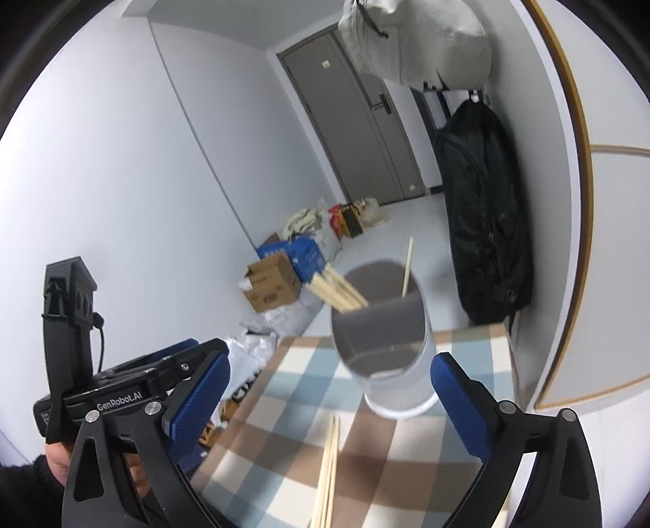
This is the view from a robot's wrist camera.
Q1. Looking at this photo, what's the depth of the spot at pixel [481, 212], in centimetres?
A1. I'd say 33.6 centimetres.

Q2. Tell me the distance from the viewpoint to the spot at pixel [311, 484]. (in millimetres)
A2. It's 244 millimetres away.

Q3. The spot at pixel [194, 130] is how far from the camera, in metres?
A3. The spot at pixel [194, 130] sits about 1.122 metres away.

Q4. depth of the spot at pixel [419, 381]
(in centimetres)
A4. About 24.7 centimetres.

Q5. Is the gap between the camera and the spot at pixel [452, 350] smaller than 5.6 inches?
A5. Nope.

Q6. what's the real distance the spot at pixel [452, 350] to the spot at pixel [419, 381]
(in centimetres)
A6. It comes to 12.8 centimetres.

